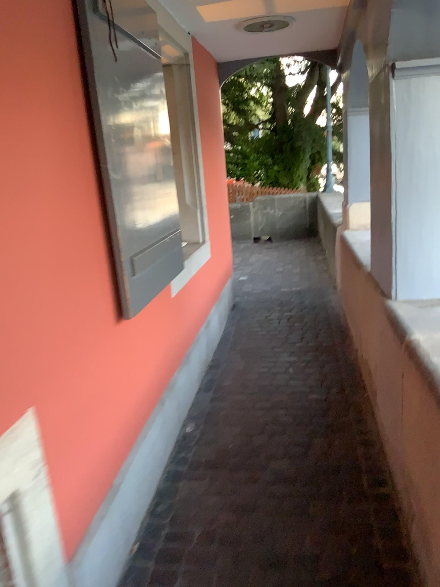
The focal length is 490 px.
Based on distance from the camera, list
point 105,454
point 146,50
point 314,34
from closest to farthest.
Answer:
point 105,454 → point 146,50 → point 314,34

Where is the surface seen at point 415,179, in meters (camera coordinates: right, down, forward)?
(0.75, -0.42, 1.87)

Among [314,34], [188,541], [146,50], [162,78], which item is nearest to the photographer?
[188,541]

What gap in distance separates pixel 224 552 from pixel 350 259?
180 centimetres

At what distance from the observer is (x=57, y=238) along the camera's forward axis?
1.39 meters

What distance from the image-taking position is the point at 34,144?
4.23ft

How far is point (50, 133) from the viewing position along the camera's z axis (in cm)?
138

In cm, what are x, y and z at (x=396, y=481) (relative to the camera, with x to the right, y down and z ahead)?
(62, 68, 171)

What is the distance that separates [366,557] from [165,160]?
6.26 ft

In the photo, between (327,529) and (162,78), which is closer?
(327,529)

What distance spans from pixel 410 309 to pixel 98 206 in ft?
3.94

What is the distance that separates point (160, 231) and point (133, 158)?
0.40 metres

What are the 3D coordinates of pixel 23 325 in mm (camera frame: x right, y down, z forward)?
(-484, 95, 1199)

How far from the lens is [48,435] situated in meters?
1.30

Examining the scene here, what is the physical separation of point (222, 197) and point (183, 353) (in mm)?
2077

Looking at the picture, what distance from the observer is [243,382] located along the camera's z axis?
10.1 feet

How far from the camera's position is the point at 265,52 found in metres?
3.82

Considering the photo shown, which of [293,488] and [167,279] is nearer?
[293,488]

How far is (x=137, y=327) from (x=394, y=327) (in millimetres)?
1022

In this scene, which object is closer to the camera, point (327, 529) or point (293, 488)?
point (327, 529)

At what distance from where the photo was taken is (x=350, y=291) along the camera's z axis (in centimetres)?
276

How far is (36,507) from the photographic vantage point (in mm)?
1231

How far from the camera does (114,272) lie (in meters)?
1.73
